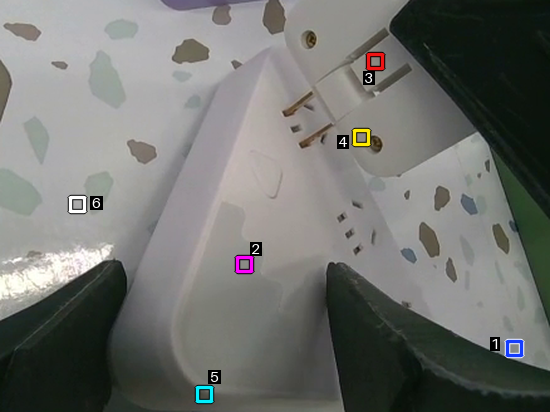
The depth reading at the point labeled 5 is 112 mm.
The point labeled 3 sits 150 mm from the camera.
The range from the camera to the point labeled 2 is 131 mm.
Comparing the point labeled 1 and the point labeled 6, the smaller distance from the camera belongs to the point labeled 6.
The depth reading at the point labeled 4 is 161 mm.
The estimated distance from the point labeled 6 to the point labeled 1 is 245 mm.
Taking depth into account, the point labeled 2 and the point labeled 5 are 35 mm apart.
